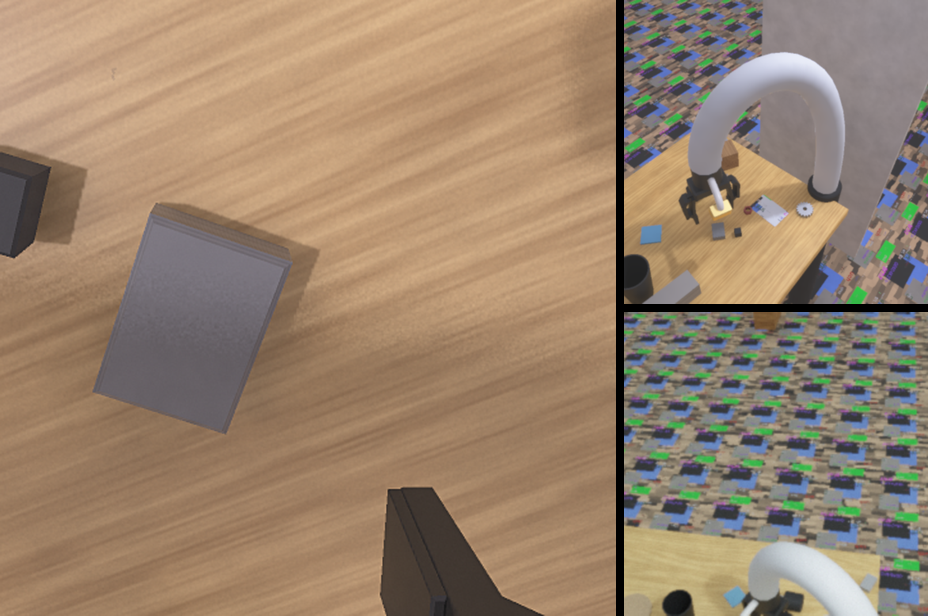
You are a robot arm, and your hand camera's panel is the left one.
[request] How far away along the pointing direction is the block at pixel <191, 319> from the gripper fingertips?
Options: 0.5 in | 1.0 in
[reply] 1.0 in
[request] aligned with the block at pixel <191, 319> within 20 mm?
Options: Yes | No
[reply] No
